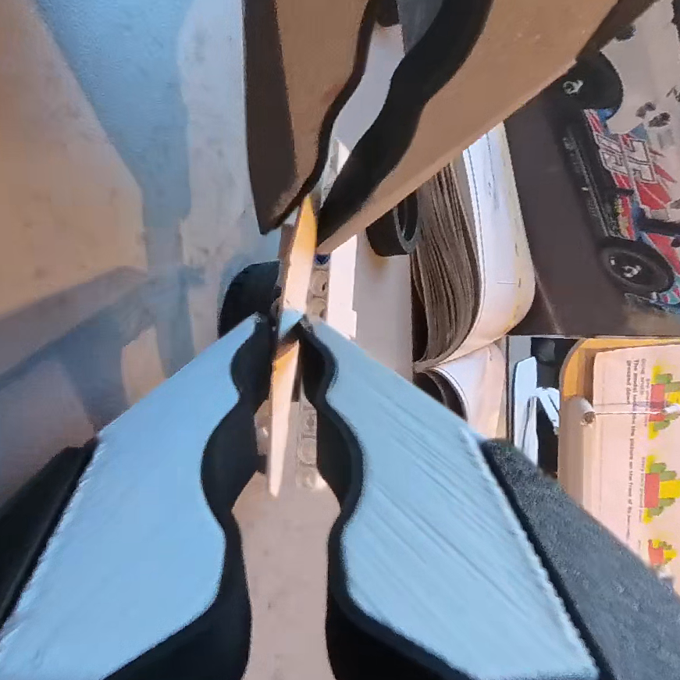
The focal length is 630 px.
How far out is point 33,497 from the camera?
8.1cm

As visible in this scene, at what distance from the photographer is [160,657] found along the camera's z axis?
0.204 ft

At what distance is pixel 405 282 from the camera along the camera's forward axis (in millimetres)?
340

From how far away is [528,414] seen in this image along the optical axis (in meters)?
0.741

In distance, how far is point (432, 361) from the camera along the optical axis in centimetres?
34.8

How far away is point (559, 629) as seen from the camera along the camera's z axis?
0.069 meters

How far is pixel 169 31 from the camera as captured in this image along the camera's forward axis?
16.5cm

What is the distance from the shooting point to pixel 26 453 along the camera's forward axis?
120 mm
